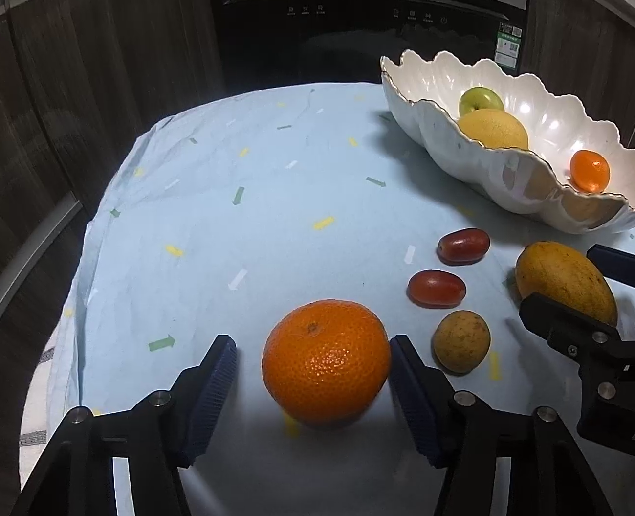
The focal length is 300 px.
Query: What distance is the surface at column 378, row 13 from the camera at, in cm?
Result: 38.2
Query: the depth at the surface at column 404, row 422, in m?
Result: 0.105
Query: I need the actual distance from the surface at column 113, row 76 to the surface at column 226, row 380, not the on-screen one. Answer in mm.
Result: 501
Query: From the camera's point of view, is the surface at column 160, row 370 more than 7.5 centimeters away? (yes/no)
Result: yes
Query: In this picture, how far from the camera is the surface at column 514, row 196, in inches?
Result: 5.8
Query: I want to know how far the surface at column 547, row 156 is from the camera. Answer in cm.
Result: 23.7
